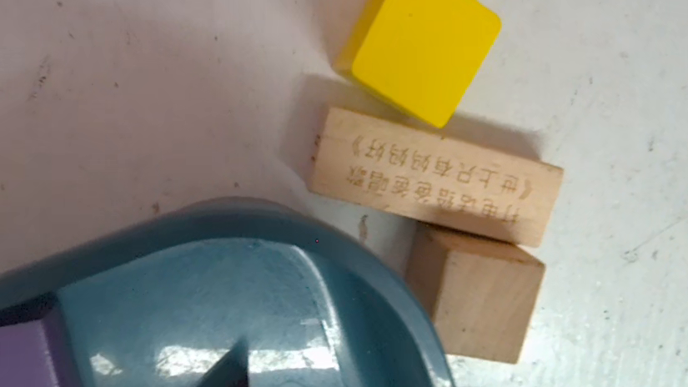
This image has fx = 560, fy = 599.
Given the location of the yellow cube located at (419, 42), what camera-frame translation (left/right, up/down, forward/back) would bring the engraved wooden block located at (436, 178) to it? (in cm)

left by 1.0 / up by 3.0 / back by 2.5

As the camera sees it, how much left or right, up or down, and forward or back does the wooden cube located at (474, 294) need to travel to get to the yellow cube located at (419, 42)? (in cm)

left by 1.9 / up by 6.1 / back by 1.9

